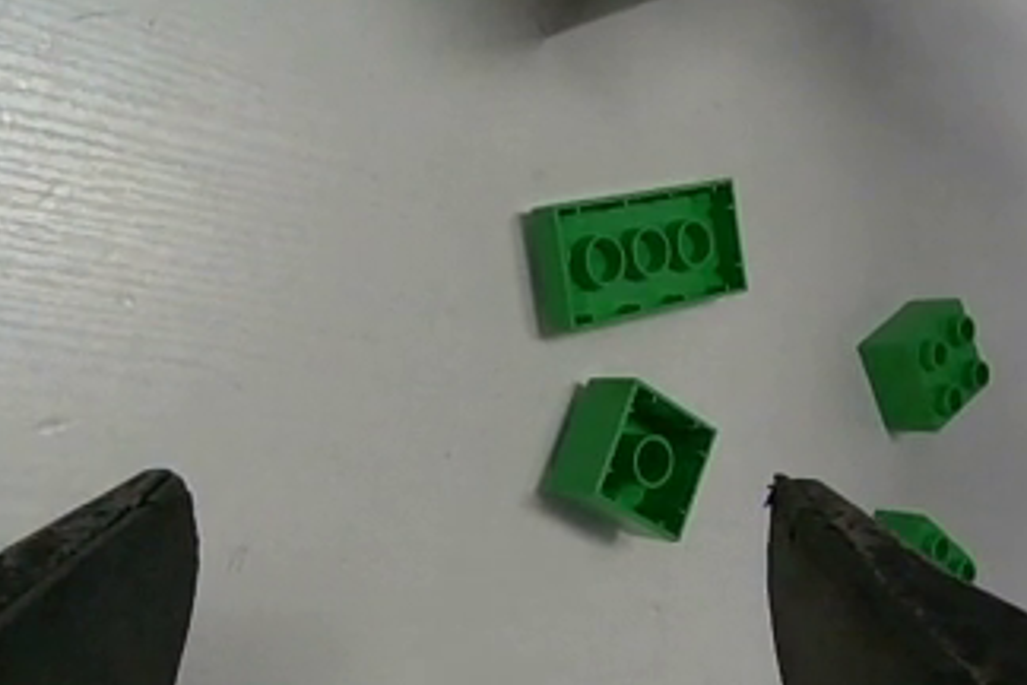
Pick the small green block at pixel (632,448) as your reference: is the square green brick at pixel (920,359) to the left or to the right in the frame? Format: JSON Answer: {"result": "right"}
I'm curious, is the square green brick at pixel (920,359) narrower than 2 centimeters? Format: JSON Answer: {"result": false}
